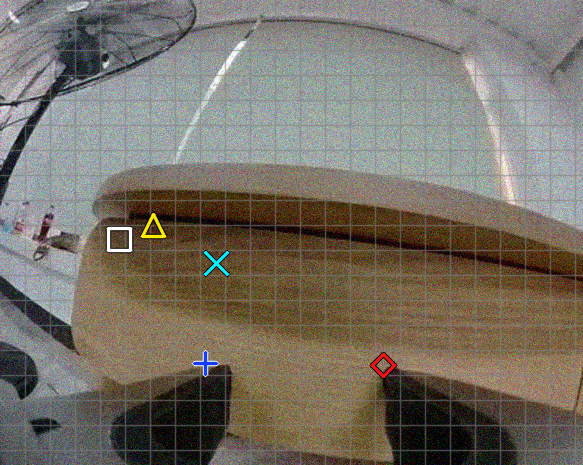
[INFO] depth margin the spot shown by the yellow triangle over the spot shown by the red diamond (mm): 45
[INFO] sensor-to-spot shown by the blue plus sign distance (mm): 103
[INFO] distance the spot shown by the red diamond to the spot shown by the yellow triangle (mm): 157
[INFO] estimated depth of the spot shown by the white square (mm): 130
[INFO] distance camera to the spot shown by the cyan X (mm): 119
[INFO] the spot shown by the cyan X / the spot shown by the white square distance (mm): 79
